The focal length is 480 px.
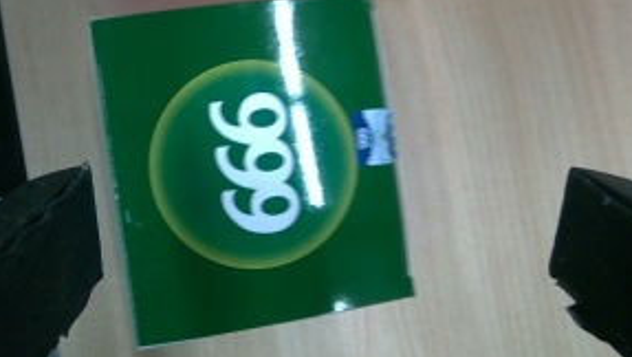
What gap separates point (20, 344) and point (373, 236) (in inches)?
3.47

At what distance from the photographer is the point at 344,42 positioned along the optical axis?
13.0cm

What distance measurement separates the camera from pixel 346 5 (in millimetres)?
129

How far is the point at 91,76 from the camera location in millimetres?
191

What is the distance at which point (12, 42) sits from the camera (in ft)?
0.605

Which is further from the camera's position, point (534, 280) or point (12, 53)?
point (534, 280)

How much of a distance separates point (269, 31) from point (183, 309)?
0.076 metres

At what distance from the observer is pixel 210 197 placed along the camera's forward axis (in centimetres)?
12.3

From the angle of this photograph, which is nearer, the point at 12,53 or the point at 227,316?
the point at 227,316

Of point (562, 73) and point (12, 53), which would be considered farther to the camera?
point (562, 73)

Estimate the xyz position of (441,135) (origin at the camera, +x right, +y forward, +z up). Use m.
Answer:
(0.057, 0.225, 0.020)

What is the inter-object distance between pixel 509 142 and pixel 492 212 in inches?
1.35

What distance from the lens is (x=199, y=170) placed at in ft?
0.401

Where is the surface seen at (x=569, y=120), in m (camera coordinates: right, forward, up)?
(0.122, 0.239, 0.029)

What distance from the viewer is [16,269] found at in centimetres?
6.3

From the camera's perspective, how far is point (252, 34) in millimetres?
124

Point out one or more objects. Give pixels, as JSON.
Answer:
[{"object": "yellow-green ring", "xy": [249, 161]}]

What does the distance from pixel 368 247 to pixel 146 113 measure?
6.9cm
